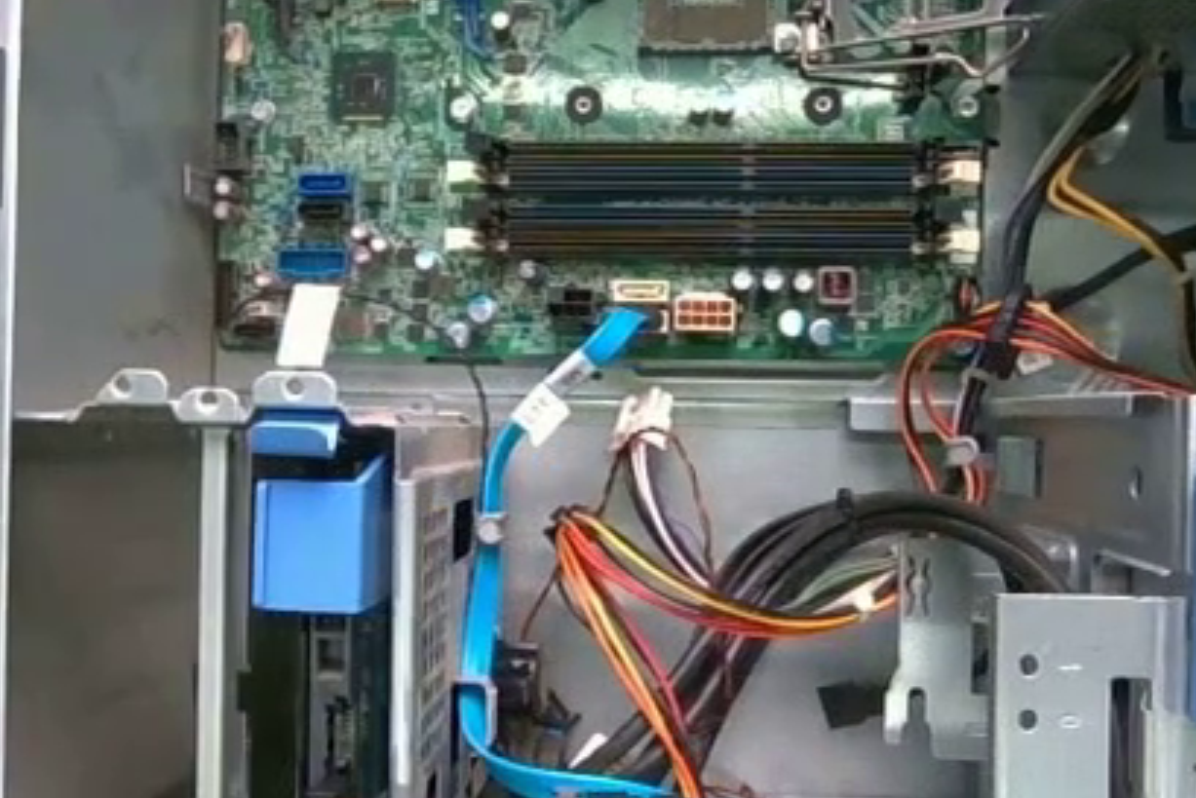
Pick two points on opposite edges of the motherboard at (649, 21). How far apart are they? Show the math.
Physical size: about 24.2 cm
Edges: (229, 21), (1004, 21)
Size in pixels = 1004 - 229 = 775 px
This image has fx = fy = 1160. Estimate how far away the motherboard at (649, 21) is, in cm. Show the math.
Depth = focal length * physical size / size in pixels = 1160 * 24.2 / 775 = 36.2 cm
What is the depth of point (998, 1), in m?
0.333
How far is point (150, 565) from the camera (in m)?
0.342
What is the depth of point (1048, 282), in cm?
36.2
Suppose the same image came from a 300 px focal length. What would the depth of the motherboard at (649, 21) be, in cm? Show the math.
Depth = focal length * physical size / size in pixels = 300 * 24.2 / 775 = 9.4 cm
